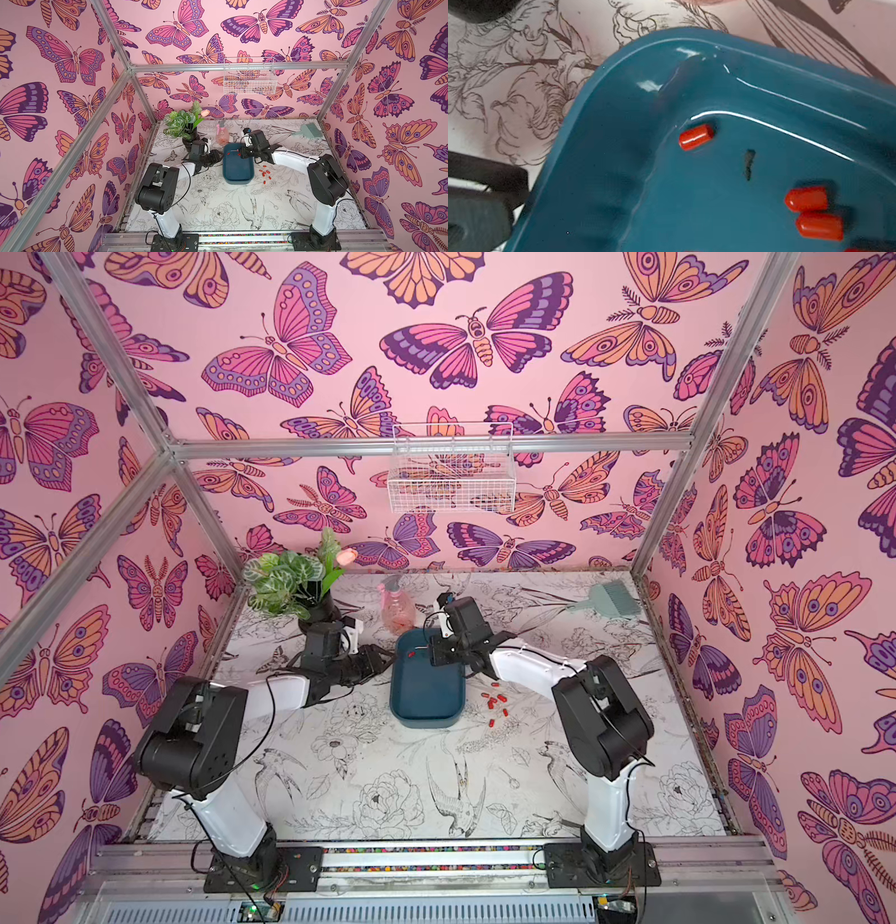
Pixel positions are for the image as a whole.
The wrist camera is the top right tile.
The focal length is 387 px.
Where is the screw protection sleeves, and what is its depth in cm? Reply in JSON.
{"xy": [813, 225], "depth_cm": 16.7}
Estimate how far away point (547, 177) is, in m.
0.159
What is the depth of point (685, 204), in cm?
19.7
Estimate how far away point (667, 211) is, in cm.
20.0
